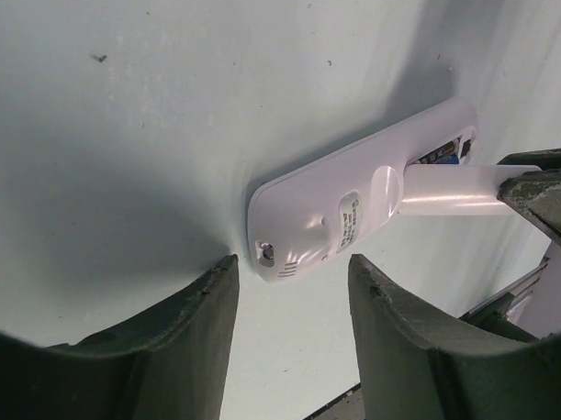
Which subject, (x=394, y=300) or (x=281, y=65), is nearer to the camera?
(x=394, y=300)

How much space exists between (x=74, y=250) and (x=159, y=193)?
1.09 inches

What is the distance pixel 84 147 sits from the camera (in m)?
0.100

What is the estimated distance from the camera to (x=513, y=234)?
1.465ft

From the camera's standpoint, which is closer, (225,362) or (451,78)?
(225,362)

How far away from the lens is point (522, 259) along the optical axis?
1.804 ft

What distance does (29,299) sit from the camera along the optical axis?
107 millimetres

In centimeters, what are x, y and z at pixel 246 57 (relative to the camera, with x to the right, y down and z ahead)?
(-1.0, -4.6, 12.0)

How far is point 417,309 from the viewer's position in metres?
0.091

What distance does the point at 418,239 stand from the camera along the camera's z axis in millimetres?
266

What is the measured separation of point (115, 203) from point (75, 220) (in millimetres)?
11

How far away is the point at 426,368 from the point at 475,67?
21.0 cm

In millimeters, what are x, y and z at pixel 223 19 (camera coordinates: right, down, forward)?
(-16, -53, 110)

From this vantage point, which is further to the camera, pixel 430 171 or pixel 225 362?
pixel 430 171

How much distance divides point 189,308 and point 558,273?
0.816 m

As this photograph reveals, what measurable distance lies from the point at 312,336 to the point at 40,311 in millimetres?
146

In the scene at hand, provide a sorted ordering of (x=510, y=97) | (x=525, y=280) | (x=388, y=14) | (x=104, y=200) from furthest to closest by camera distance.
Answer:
(x=525, y=280) → (x=510, y=97) → (x=388, y=14) → (x=104, y=200)

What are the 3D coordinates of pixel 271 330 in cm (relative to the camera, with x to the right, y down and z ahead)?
(-0.4, 5.9, 19.1)

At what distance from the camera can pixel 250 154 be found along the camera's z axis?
0.136 meters

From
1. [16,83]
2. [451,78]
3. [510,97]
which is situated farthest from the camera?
[510,97]

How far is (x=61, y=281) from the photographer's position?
110 millimetres

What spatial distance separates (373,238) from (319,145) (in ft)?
0.277

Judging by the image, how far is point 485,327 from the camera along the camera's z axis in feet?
1.601
